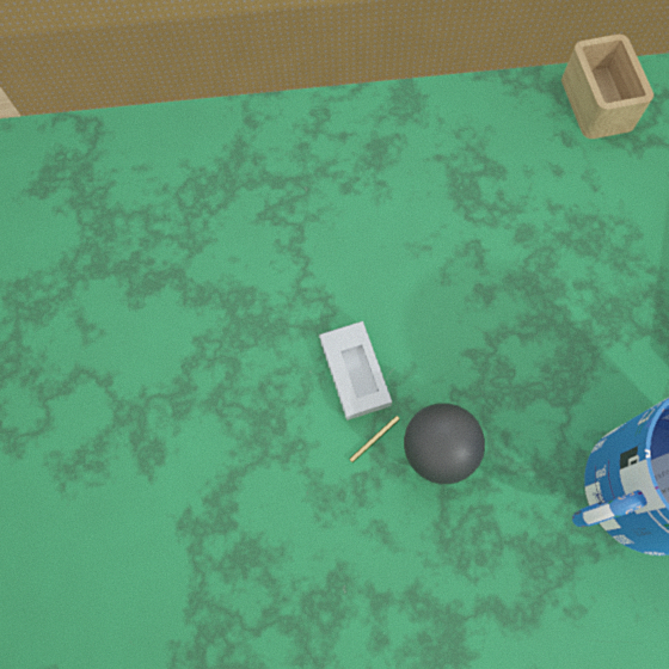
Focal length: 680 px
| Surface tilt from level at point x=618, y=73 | 89° |
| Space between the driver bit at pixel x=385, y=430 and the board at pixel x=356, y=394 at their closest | 1 cm |
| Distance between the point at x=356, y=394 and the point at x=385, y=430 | 3 cm |
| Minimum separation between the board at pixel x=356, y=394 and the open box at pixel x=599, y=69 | 26 cm |
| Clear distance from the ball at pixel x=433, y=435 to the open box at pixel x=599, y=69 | 28 cm |
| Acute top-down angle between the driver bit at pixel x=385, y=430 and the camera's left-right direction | 42° |
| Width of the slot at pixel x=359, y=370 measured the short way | 2 cm |
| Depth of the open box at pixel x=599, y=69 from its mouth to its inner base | 3 cm |
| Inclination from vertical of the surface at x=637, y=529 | 0° |
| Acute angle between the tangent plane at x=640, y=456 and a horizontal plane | 89° |
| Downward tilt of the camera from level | 70° |
